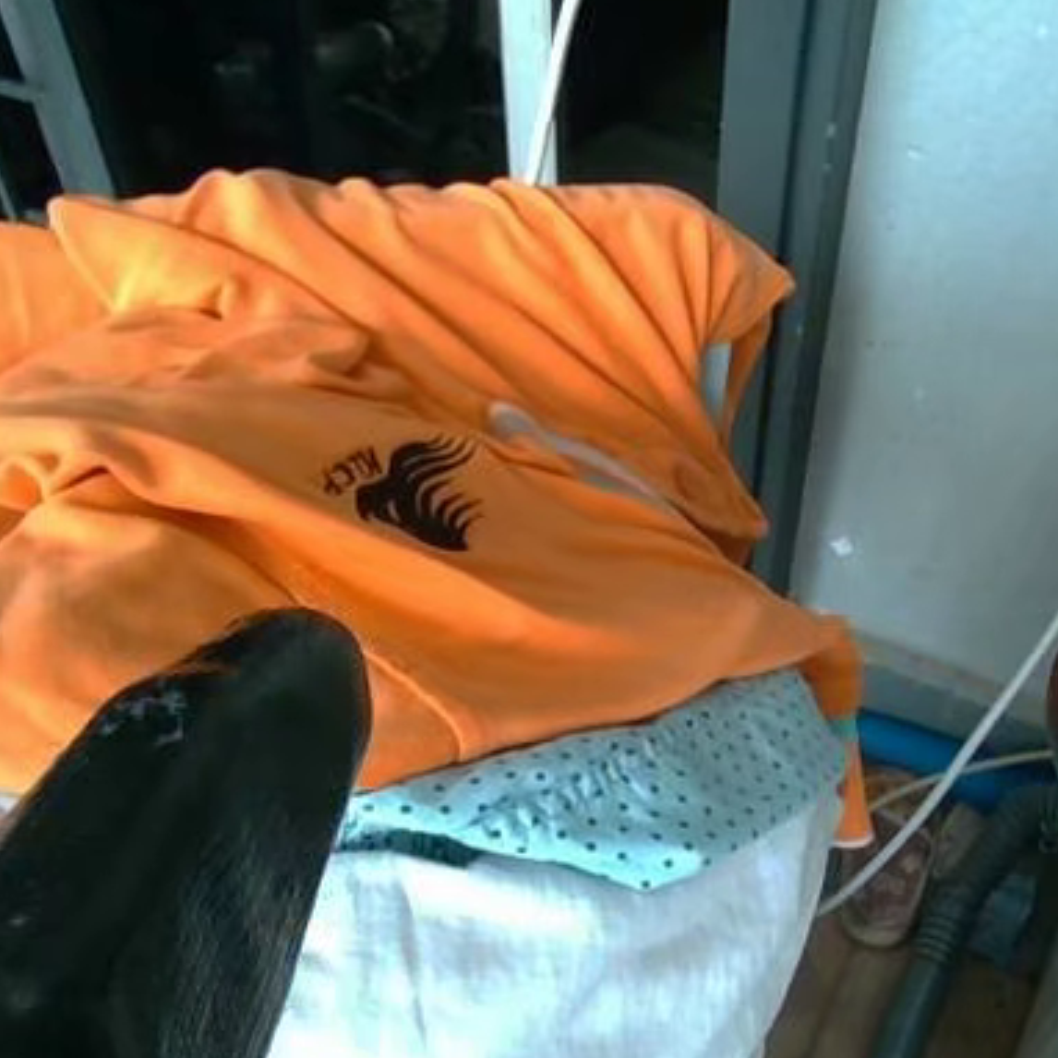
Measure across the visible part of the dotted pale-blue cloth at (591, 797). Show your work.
Actual size: about 3.1 cm
Opposite edges: (574, 736), (617, 884)
Size in pixels = sqrt((617 - 574)^2 + (884 - 736)^2) = 154 px
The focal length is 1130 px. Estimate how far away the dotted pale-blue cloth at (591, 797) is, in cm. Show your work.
Distance = focal length * actual size / size in pixels = 1130 * 3.1 / 154 = 22.7 cm
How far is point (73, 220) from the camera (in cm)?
38.0
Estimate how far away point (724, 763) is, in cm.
25.2
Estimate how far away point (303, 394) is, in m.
0.313
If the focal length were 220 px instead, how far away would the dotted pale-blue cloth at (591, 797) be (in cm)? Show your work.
Distance = focal length * actual size / size in pixels = 220 * 3.1 / 154 = 4.4 cm
